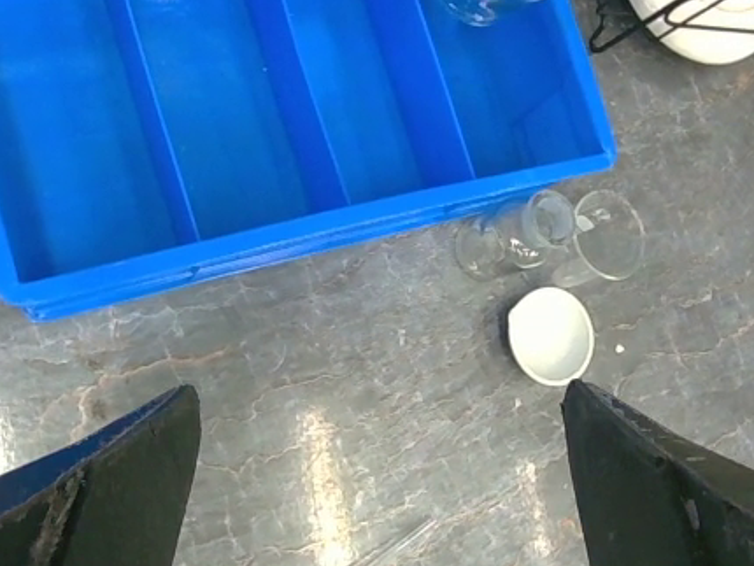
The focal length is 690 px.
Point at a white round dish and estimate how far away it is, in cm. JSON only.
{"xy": [547, 325], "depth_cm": 46.3}
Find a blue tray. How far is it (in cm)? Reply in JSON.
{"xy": [190, 84], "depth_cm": 40.5}
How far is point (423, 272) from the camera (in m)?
0.451
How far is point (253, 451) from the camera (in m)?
0.391
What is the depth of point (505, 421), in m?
0.458
